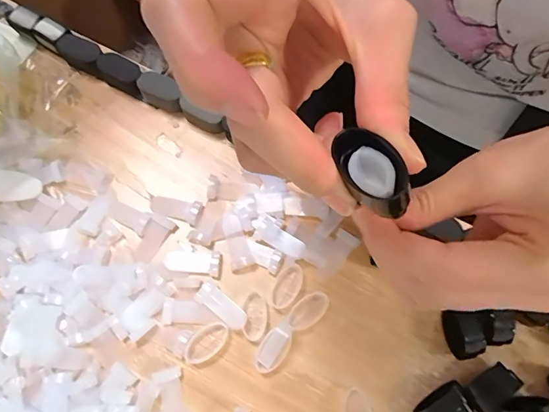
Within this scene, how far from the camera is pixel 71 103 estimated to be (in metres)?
0.326

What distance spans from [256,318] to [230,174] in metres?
0.111

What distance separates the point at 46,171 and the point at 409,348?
11.52 inches

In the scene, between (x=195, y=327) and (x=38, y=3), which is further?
(x=38, y=3)

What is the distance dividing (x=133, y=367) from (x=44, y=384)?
0.054 m

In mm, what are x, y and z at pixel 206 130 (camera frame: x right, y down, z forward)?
(-54, -60, 320)

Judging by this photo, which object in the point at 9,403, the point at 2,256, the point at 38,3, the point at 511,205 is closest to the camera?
the point at 511,205

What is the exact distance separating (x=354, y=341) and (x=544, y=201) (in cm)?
15.1

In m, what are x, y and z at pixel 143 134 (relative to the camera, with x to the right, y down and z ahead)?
(-0.104, -0.057, 0.319)

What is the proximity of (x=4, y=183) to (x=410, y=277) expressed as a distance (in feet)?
0.924

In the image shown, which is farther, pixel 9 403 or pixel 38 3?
pixel 38 3

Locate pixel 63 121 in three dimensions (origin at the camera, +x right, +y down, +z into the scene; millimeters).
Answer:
(-169, -68, 320)

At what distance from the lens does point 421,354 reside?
0.897ft

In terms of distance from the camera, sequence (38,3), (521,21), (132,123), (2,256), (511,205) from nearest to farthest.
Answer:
(511,205)
(521,21)
(2,256)
(132,123)
(38,3)

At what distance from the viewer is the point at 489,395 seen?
0.250m

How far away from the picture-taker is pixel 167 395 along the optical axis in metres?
0.256

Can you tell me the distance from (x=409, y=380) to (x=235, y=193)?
0.176 meters

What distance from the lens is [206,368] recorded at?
26.7 centimetres

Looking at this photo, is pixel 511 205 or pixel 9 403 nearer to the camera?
pixel 511 205

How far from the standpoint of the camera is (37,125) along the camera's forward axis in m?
0.316

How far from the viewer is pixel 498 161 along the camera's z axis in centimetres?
18.0

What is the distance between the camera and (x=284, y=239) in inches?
11.24

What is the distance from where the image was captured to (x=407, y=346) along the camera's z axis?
27.5 cm
